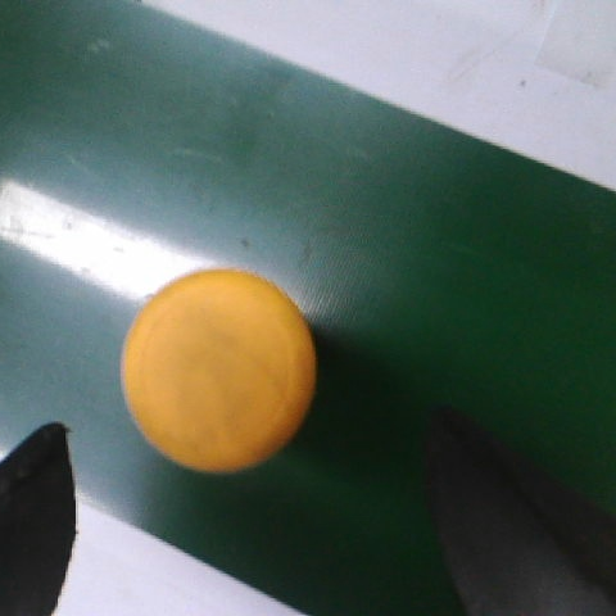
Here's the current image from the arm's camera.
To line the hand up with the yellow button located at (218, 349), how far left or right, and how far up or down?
That's 0.7 cm to the left and 1.9 cm up.
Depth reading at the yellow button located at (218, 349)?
Somewhere near 12.0 cm.
